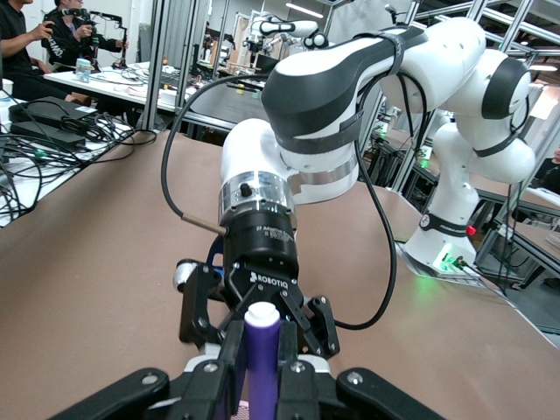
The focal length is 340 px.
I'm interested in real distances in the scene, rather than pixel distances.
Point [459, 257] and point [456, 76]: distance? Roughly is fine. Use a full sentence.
As the crow flies, point [459, 257] to point [456, 76] is 26 inches.
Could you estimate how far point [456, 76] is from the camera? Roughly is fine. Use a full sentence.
Point [456, 76] sits 19 inches from the camera.
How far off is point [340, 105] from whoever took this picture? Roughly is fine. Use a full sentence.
Relative to the camera, point [340, 105] sits at a depth of 13 inches.
